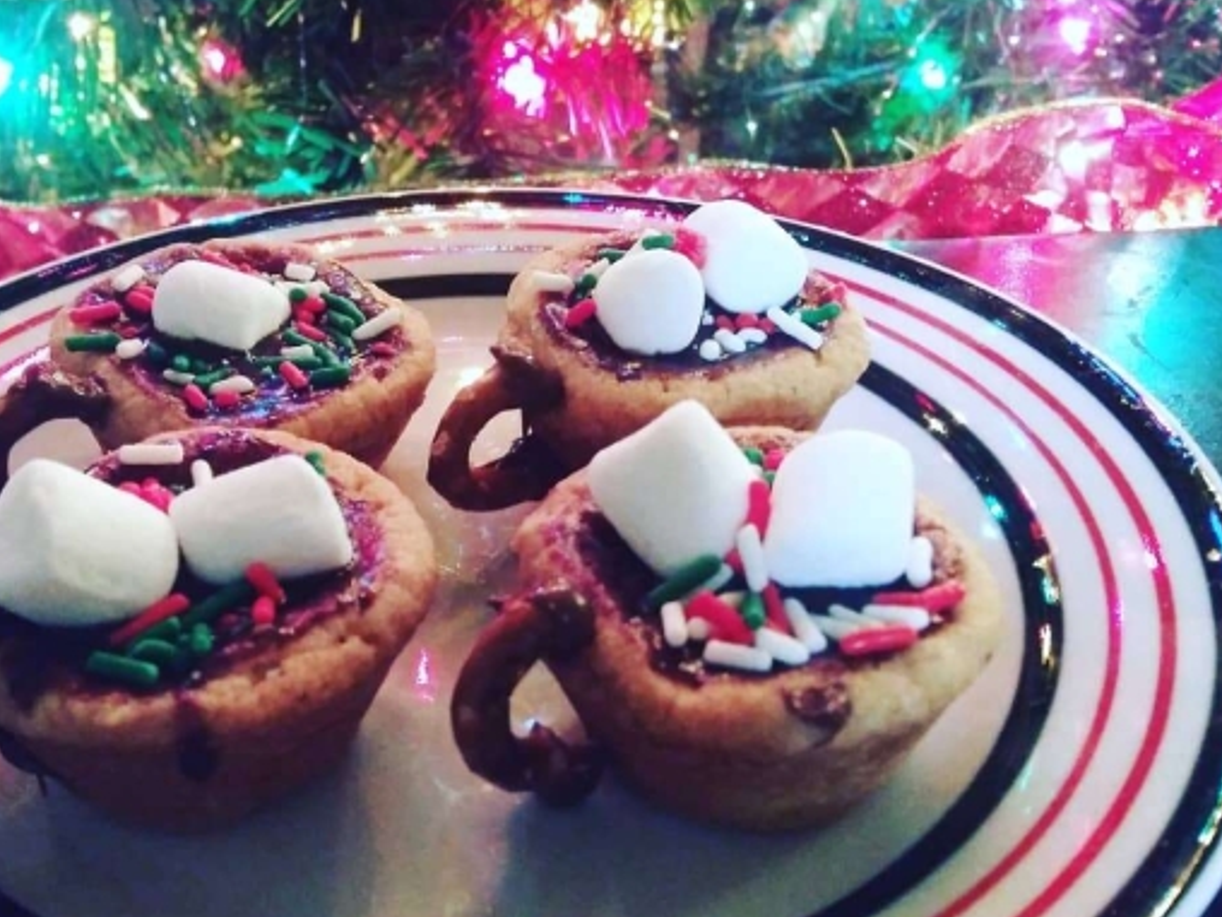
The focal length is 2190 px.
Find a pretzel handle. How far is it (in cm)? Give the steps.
Pixel: (496, 689)
Edge pixels: (523, 790), (525, 598)
Size in pixels = sqrt((525 - 523)^2 + (790 - 598)^2) = 192 px
Actual size ≈ 1.8 cm
Distance = focal length * actual size / size in pixels = 2190 * 1.8 / 192 = 20.5 cm
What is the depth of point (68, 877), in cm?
21.1
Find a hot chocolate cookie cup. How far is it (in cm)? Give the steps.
Pixel: (698, 703)
Edge pixels: (463, 670), (953, 699)
Size in pixels = sqrt((953 - 463)^2 + (699 - 670)^2) = 491 px
Actual size ≈ 4.6 cm
Distance = focal length * actual size / size in pixels = 2190 * 4.6 / 491 = 20.5 cm
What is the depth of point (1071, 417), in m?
0.26
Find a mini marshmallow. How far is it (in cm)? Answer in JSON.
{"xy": [73, 549], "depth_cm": 20.3}
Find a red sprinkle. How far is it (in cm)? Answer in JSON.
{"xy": [924, 598], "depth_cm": 20.9}
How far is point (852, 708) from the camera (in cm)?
20.1
